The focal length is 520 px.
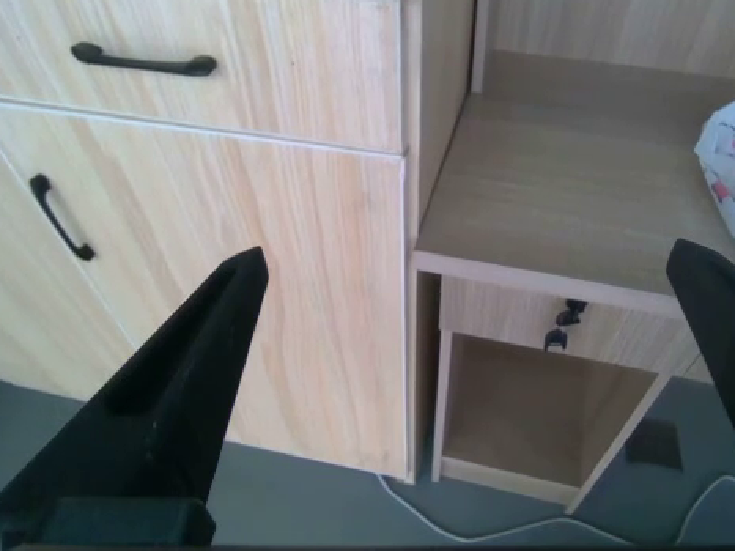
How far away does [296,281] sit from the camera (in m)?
0.598

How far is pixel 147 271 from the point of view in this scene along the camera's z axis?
26.45 inches

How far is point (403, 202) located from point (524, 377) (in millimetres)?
657

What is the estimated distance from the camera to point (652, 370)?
0.554m

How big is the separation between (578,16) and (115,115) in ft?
1.958

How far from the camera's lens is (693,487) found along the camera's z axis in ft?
3.190

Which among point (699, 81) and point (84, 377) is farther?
point (84, 377)

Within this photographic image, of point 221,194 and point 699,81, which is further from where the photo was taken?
point 699,81

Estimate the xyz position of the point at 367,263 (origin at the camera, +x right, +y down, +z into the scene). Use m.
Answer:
(0.001, -0.011, 0.544)

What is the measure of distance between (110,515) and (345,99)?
0.384 meters

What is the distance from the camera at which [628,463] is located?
101.1 cm

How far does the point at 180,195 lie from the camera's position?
0.551 metres

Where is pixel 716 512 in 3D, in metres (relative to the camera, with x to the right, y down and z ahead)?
(0.680, 0.462, 0.940)

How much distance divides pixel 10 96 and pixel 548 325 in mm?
573

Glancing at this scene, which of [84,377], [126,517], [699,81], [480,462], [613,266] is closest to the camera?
[126,517]

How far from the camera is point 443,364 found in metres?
0.684

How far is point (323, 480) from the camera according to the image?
103.8 centimetres

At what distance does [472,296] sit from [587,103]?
0.331 m

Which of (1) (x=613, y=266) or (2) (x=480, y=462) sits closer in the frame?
(1) (x=613, y=266)

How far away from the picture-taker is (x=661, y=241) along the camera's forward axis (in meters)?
0.500

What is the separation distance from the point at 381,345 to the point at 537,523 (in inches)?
22.92

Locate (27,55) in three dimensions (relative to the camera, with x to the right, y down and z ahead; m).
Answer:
(-0.293, -0.190, 0.479)

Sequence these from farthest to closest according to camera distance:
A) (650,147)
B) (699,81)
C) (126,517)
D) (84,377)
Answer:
1. (84,377)
2. (699,81)
3. (650,147)
4. (126,517)
